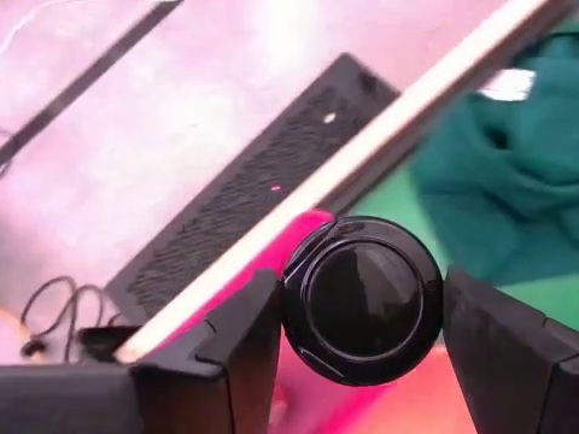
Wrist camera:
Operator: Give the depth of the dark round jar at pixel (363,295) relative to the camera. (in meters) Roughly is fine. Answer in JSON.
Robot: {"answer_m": 0.10}
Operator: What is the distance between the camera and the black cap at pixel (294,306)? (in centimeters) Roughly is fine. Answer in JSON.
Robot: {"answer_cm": 10}
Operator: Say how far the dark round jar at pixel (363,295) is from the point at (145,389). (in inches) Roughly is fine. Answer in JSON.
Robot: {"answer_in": 3}
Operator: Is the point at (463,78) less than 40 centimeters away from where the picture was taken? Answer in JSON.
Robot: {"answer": true}
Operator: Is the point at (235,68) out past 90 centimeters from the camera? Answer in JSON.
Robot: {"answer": true}
